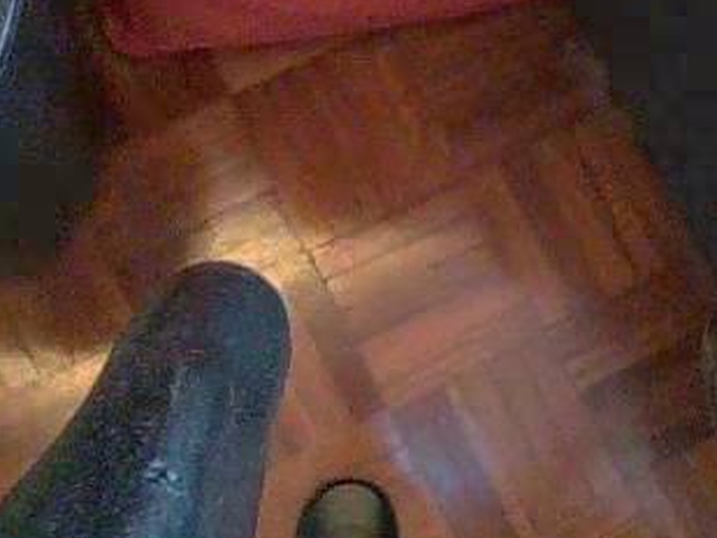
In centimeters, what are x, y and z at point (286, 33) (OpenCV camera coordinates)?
(-4.9, -16.1, 64.7)

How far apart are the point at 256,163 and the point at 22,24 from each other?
0.891 feet

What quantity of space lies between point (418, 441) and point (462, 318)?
9.2 centimetres

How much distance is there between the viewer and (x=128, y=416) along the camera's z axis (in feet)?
0.236

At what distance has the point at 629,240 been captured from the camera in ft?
2.205

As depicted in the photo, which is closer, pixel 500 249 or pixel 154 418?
pixel 154 418

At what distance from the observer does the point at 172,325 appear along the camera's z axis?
0.086 m

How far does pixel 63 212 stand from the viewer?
618mm

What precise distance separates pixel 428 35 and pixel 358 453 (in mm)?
306

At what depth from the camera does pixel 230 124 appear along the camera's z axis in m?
0.673

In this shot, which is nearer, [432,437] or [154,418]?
[154,418]

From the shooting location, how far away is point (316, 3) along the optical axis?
2.029ft

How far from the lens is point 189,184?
0.667 m

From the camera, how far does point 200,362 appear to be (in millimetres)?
80

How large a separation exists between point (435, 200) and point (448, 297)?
2.80 inches

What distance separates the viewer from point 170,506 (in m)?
0.066

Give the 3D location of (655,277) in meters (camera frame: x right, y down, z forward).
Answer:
(0.217, 0.006, 0.669)

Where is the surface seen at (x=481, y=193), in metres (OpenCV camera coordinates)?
(0.089, -0.054, 0.673)

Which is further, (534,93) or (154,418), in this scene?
(534,93)

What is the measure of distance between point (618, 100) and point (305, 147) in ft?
0.766

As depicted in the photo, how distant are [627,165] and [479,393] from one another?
0.201 meters
